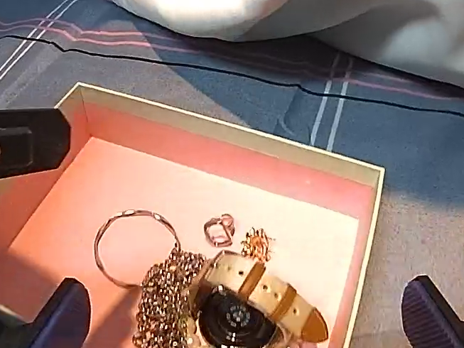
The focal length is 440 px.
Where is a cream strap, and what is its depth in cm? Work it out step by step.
Position in the image: (238, 273)
Opposite edges: (202, 271), (322, 316)
Size in pixels = √((322 − 202)² + (316 − 271)²) = 128 px
Real size ≈ 5.7 cm
Distance = focal length × real size ÷ size in pixels = 440 × 5.7 ÷ 128 = 19.6 cm
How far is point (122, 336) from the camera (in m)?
0.211
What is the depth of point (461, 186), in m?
0.273
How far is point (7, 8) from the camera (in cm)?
46.2
